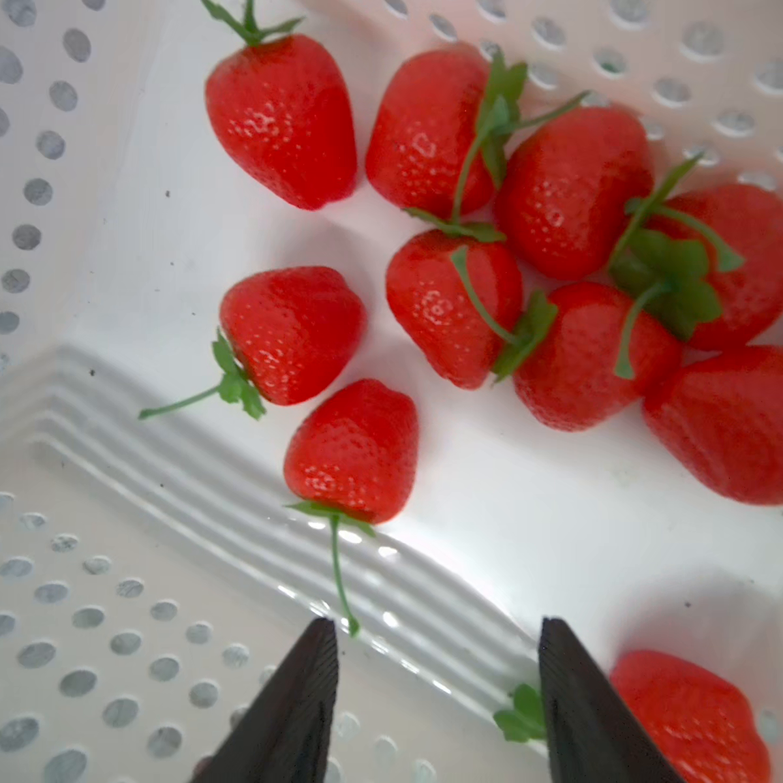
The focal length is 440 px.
measured fingertip distance to the strawberry @ <693, 719>: 10.2 cm
left or right from the gripper to the basket @ <50, 611>: left
the basket @ <50, 611> forward separation from the jaw tips along the tool axis: 4.2 cm
